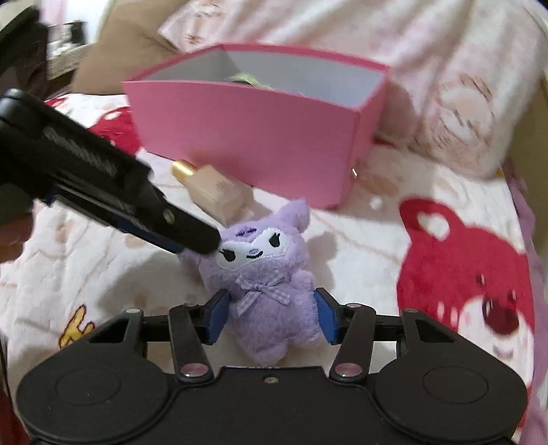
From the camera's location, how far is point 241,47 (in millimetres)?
356

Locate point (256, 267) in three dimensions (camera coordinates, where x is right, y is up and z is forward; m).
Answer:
(-0.009, -0.025, 0.139)

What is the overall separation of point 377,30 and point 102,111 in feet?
1.849

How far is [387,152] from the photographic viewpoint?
0.324 metres

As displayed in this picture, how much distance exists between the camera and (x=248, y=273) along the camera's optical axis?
13.7 cm

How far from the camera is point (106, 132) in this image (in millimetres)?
378

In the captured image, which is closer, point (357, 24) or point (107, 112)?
point (357, 24)

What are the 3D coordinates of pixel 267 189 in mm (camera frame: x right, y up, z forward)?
(-6, 34, 265)

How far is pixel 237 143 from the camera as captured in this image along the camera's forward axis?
239 millimetres

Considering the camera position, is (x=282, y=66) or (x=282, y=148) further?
(x=282, y=66)

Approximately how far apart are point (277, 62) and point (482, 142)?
0.327m

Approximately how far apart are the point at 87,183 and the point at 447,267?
0.842 ft

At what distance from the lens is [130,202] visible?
0.089 metres

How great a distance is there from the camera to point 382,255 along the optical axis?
0.680ft

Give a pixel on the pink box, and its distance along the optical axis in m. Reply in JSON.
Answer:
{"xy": [260, 134], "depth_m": 0.218}

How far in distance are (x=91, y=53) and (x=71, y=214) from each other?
719mm

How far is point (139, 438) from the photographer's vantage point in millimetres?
31

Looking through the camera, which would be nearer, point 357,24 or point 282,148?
point 282,148
